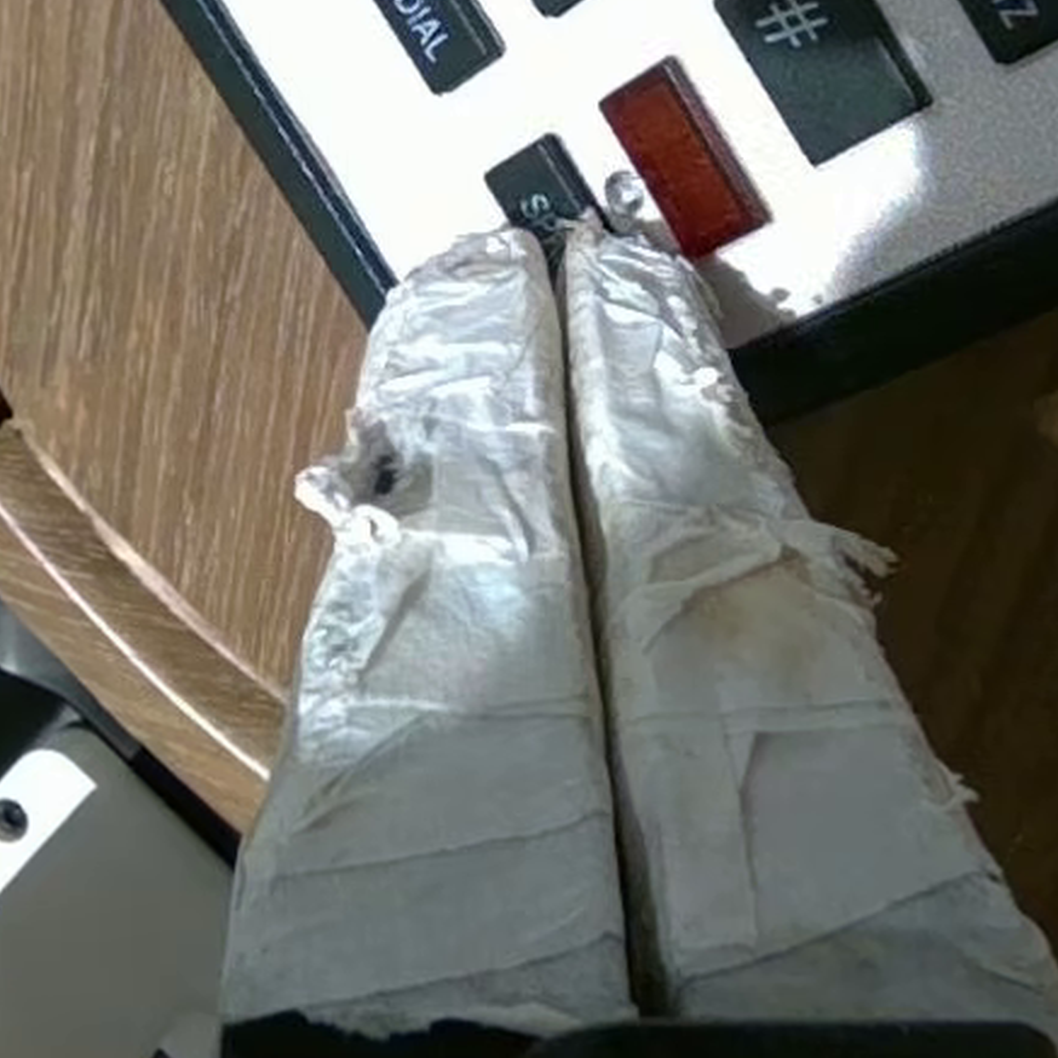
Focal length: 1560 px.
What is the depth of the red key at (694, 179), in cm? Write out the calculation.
Actual span ≈ 1.5 cm
Edge pixels: (634, 77), (732, 244)
Span in the image = sqrt((732 - 634)^2 + (244 - 77)^2) = 194 px
Depth = focal length * actual span / span in the image = 1560 * 1.5 / 194 = 12.1 cm
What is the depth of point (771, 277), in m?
0.123
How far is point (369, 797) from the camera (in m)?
0.078
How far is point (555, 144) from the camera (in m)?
0.128
